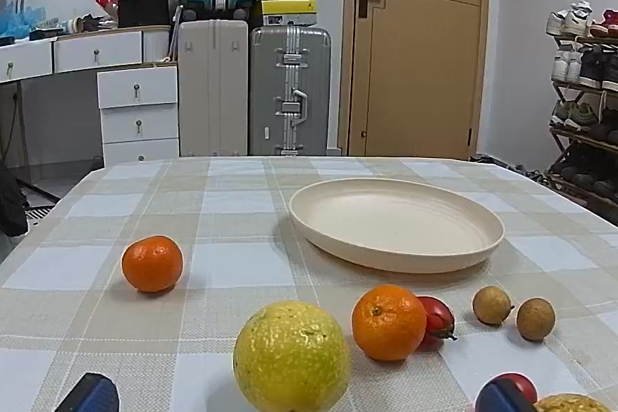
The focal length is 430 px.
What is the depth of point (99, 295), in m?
0.299
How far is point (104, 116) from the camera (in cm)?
194.0
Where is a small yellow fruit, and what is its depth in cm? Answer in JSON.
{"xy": [490, 301], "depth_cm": 26.6}
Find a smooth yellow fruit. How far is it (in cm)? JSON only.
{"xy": [291, 349], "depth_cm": 16.5}
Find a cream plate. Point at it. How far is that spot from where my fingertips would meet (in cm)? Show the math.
Where the fingertips would meet: pixel (296, 365), depth ≈ 13.1 cm
Cream plate: pixel (392, 225), depth ≈ 42.1 cm
Forward = object depth - fingertip depth = 42.1 - 13.1 = 29.0 cm
Right of the fingertips ≈ 9.4 cm
Down from the fingertips ≈ -6.1 cm
Distance = √(forward² + right² + down²) = √(29.0² + 9.4² + (-6.1)²) = 31.1 cm
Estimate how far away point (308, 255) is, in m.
0.372
